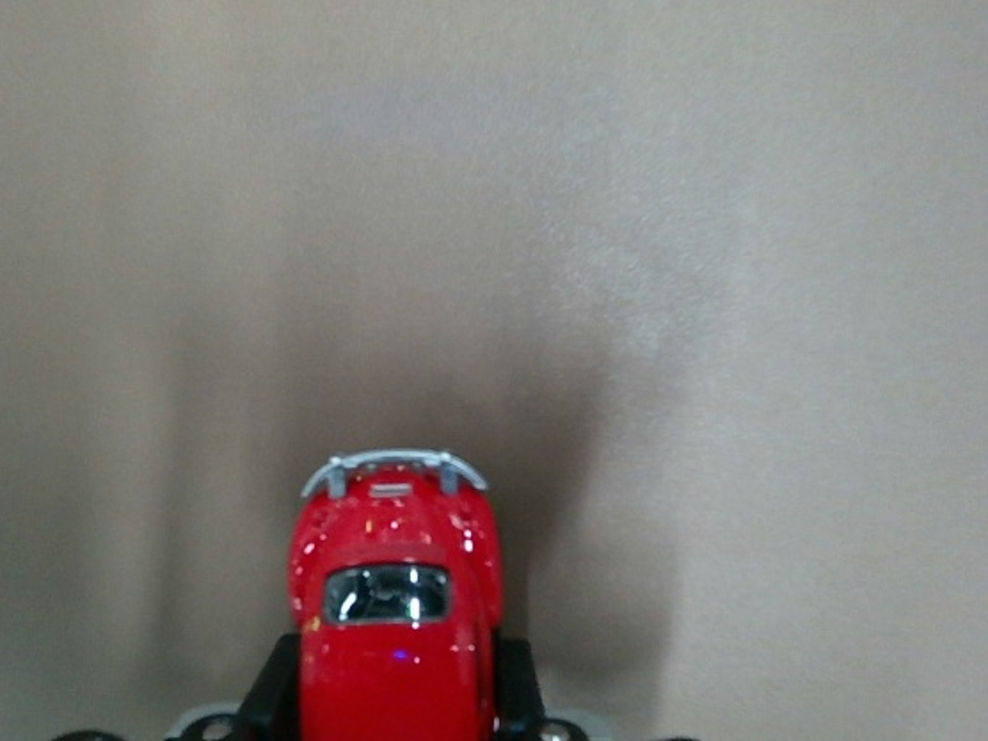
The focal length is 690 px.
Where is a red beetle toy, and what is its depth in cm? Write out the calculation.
Position in the image: (397, 594)
Edge pixels: (301, 651), (493, 651)
Span in pixels = 493 - 301 = 192 px
True span: about 3.6 cm
Depth = focal length * true span / span in pixels = 690 * 3.6 / 192 = 12.9 cm
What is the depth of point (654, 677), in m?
0.156
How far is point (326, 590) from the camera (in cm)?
12.8
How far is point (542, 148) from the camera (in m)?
0.145
